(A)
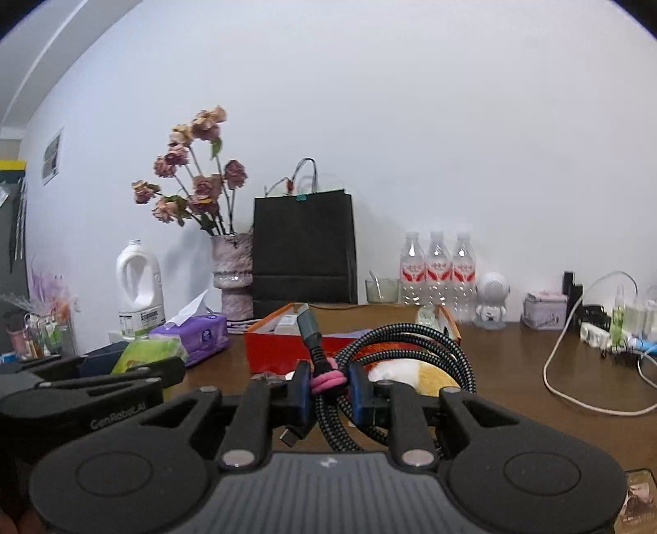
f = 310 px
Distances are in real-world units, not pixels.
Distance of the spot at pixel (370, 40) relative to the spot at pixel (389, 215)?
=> Around 552 millimetres.
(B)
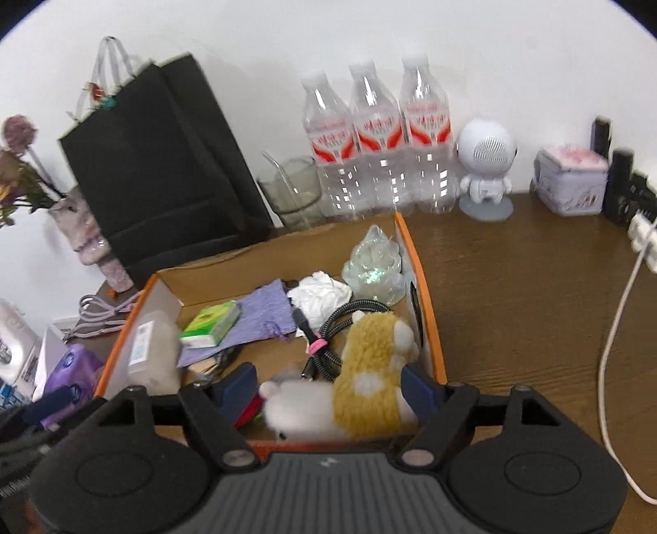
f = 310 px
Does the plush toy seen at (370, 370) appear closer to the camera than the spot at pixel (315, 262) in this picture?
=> Yes.
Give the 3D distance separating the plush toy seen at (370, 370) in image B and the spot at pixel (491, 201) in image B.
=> Around 327 millimetres.
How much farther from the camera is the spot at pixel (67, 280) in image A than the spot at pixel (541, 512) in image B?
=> 1293 millimetres.
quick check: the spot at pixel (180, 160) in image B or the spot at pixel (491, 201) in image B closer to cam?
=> The spot at pixel (180, 160) in image B.
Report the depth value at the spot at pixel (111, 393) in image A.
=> Around 98 millimetres.
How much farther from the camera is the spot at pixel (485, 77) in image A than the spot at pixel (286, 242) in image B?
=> 249 millimetres.
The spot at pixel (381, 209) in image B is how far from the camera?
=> Around 421 millimetres.
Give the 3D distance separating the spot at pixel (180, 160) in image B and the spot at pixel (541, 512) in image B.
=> Around 417 millimetres.
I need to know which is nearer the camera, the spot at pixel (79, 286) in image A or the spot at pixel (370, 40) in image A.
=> The spot at pixel (370, 40) in image A.
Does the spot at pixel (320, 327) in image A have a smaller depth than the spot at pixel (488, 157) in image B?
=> No.
